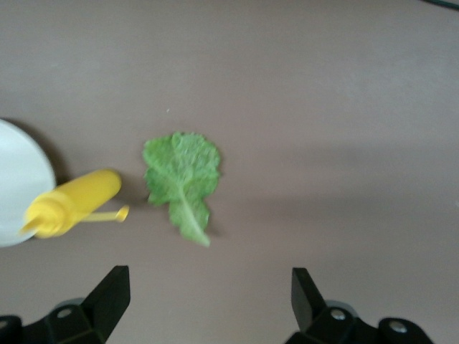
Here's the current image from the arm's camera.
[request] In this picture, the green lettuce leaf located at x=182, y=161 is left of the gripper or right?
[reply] left
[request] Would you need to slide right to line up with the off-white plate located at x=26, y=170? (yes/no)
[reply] no
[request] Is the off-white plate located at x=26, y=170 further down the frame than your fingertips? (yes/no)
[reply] no
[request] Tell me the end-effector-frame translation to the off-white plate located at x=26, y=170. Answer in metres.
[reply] left: 0.298 / up: 0.034 / forward: 0.262
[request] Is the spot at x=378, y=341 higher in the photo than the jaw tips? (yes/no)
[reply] no
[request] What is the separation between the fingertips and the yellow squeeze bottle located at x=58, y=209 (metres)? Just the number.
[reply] 0.208
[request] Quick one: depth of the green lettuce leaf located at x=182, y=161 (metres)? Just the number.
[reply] 0.410
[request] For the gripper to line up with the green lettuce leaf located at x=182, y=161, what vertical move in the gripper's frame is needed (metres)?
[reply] up: 0.048
